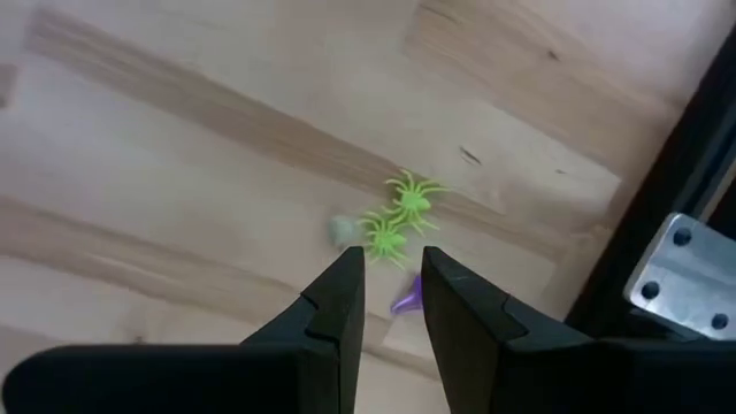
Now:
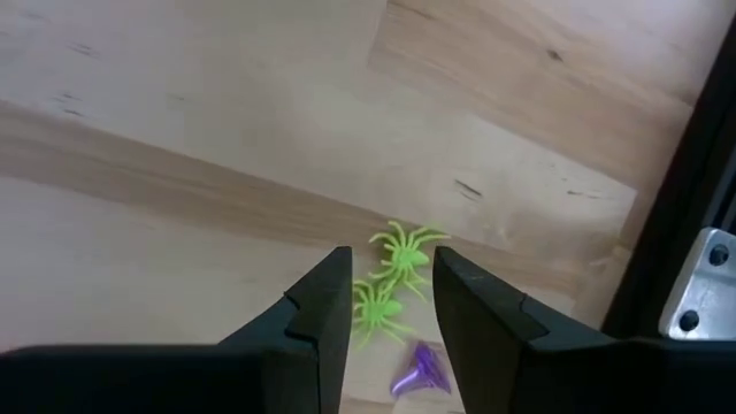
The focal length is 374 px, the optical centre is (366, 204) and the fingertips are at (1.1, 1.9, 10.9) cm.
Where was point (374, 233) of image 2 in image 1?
[387, 178]
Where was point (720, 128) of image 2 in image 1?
[702, 130]
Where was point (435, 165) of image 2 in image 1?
[445, 134]
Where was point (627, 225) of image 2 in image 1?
[610, 208]
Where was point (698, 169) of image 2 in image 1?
[678, 164]
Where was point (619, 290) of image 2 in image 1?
[599, 261]
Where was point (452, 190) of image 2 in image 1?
[456, 154]
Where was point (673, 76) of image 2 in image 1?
[666, 82]
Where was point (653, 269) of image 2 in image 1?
[628, 246]
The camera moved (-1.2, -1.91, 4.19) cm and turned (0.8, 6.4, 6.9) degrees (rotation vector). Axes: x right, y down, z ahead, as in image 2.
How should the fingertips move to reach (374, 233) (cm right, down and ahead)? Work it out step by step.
Same point in image 1: (387, 178)
Lens distortion: small
With the camera's turn undone = (387, 178) rotated by (-0.8, -6.4, -6.9) degrees = (342, 183)
Disparity in y = 183 - 233 = -50 px
Pixels from centre = 183 - 204 = -21 px
Depth = (focal length * move down - pixels from centre * move ahead) / disparity = (374 * (-1.91) - (-21) * 4.19) / (-50) = (-714.34 - (-87.99)) / (-50) = -626.35 / (-50) = 12.5 cm
Right of the camera = (x - centre x) * depth / focal length = (374 - 366) * 12.5 / 374 = 0.3 cm
Down from the camera = (y - centre y) * depth / focal length = (233 - 204) * 12.5 / 374 = 1.0 cm
From the fingertips = (right, down, depth) - fingertips = (0.3, 1.0, 12.5) - (1.1, 1.9, 10.9) = (-0.8, -0.9, 1.6) cm
Would the fingertips close on that exact spot? no
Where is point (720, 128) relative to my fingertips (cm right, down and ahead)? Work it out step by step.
Same point in image 1: (702, 130)
Lens distortion: small
With the camera's turn undone = (702, 130) rotated by (-0.8, -6.4, -6.9) degrees = (623, 107)
Disparity in x = 623 - 720 = -97 px
Pixels from centre = 623 - 366 = 257 px
Depth = (focal length * move right - pixels from centre * move ahead) / disparity = (374 * (-1.2) - 257 * 4.19) / (-97) = (-448.8 - 1076.83) / (-97) = -1525.63 / (-97) = 15.7 cm
Right of the camera: about 15.1 cm
Down from the camera: about -3.3 cm
From the fingertips = (right, down, depth) - fingertips = (15.1, -3.3, 15.7) - (1.1, 1.9, 10.9) = (14.0, -5.2, 4.8) cm
Would the fingertips close on that exact spot? no
